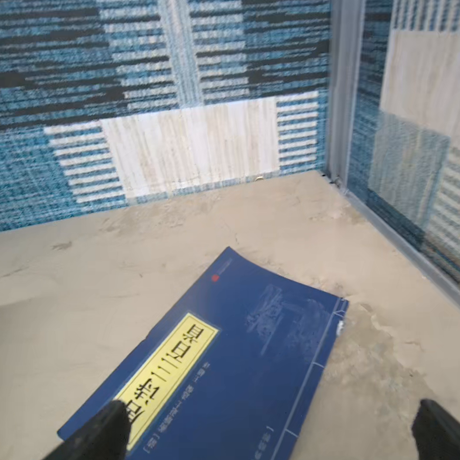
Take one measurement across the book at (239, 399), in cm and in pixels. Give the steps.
Physical size ≈ 12.9 cm
Opposite edges: (153, 327), (294, 446)
Size in the image = sqrt((294 - 153)^2 + (446 - 327)^2) = 185 px
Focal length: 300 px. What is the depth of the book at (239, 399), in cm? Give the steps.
Depth = focal length * physical size / size in the image = 300 * 12.9 / 185 = 20.9 cm
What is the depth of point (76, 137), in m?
0.407
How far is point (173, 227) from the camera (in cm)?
38.2
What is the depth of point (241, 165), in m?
0.495
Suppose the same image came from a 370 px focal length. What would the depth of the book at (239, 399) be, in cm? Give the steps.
Depth = focal length * physical size / size in the image = 370 * 12.9 / 185 = 25.8 cm
